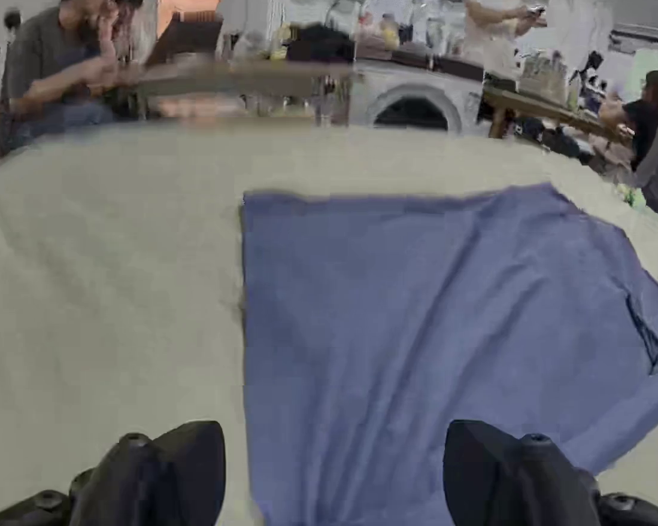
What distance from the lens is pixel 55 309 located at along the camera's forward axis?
266 mm

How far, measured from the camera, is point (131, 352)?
0.246 meters

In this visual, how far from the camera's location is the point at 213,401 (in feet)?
0.730

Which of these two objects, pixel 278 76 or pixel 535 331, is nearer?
pixel 535 331

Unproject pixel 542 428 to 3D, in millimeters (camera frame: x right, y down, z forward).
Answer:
(167, 129, 212)

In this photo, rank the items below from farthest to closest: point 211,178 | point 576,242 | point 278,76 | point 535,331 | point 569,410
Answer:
point 278,76 > point 211,178 > point 576,242 > point 535,331 > point 569,410

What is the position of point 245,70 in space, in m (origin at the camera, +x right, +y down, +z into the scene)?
(-0.279, -0.648, 1.013)

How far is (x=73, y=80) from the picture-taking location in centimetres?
87.3

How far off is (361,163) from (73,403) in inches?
24.77

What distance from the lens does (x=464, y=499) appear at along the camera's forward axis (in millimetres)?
78

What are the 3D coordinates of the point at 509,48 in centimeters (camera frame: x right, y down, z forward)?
(114.9, -138.6, 171.1)

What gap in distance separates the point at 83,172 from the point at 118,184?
13.9cm

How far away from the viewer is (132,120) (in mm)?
1215

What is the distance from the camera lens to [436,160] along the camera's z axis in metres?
0.760

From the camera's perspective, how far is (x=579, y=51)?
4224mm

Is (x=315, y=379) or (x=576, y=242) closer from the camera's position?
(x=315, y=379)

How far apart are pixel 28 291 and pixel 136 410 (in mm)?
217

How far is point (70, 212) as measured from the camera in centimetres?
41.5

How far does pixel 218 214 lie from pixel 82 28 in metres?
1.263

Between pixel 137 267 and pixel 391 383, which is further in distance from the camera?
pixel 137 267

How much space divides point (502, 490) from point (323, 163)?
0.640 metres

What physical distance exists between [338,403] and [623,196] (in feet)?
3.411

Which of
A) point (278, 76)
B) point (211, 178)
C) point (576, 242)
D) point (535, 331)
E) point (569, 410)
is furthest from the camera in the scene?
point (278, 76)
